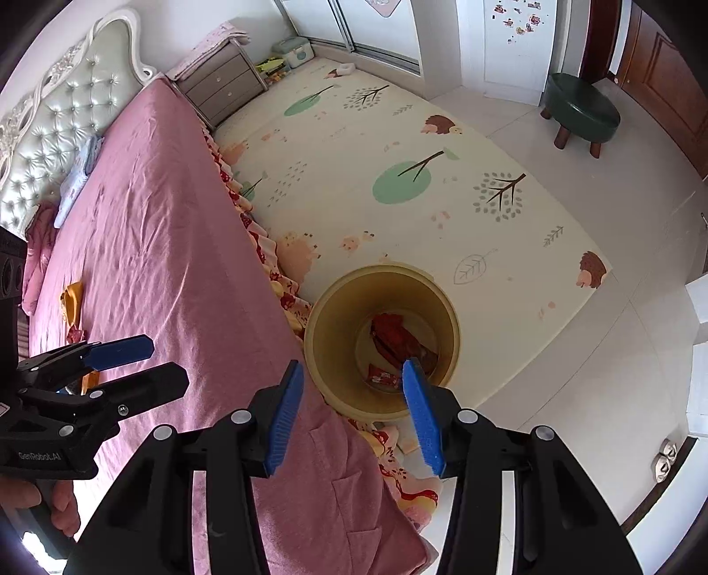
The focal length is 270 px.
Estimate how far from the lens the spot at pixel (455, 174) is. (Unit: cm) Format: JSON -> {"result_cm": 79.5}
From the camera, how far is the spot at pixel (468, 114) in cm? Format: JSON -> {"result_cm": 85.4}
What distance is the spot at pixel (270, 397) from the camera at in cm? Format: JSON -> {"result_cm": 9.3}
What's the range from the camera to the spot at pixel (457, 384) in cm? Format: JSON -> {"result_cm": 65.9}
Looking at this photo, what's the depth of the spot at pixel (435, 189) in cm? Format: JSON -> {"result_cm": 80.1}
What is the distance between the spot at pixel (395, 383) and the spot at pixel (457, 384), measured point to point in cm? Format: JSON -> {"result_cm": 16.8}
